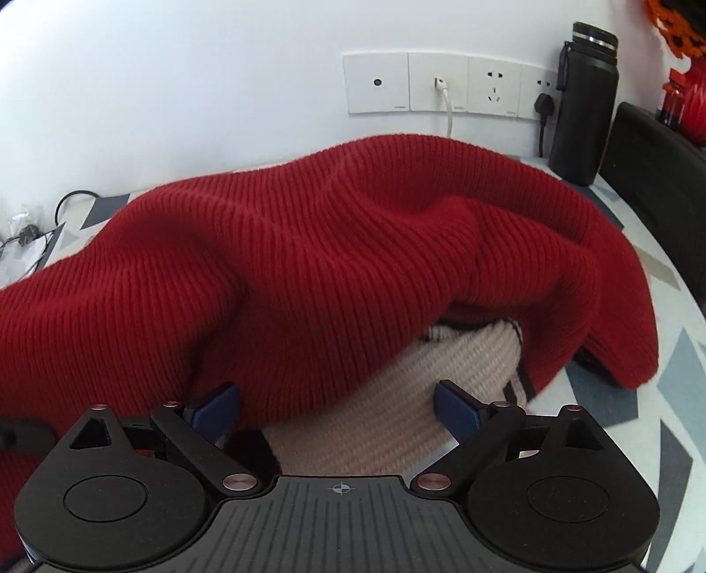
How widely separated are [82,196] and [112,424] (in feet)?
1.998

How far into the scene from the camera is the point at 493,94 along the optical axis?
0.356m

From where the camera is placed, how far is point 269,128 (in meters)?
0.413

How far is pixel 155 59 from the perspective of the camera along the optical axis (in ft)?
1.005

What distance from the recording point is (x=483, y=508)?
1.79 inches

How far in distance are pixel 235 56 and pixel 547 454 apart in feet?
1.582

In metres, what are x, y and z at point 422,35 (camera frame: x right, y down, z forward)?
(0.109, -0.345, 0.309)

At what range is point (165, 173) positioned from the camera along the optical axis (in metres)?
0.447

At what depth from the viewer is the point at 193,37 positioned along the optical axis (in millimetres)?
294

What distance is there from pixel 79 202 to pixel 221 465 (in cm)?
64.9

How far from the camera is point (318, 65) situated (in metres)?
0.349

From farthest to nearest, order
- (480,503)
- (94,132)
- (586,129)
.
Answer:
(94,132) → (586,129) → (480,503)

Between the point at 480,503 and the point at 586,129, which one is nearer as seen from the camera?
the point at 480,503

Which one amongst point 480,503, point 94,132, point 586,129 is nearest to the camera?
point 480,503

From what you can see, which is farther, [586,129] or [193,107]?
[193,107]

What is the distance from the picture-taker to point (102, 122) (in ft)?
1.179

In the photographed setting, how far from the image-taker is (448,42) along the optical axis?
1.026 feet

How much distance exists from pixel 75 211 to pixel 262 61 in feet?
1.439

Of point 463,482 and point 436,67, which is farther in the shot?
point 436,67

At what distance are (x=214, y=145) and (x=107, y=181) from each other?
0.216 m

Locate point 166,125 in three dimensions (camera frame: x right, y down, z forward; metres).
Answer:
(-0.254, -0.263, 0.390)

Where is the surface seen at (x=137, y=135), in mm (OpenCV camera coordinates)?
(-309, -259, 391)

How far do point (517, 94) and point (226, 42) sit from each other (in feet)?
1.323
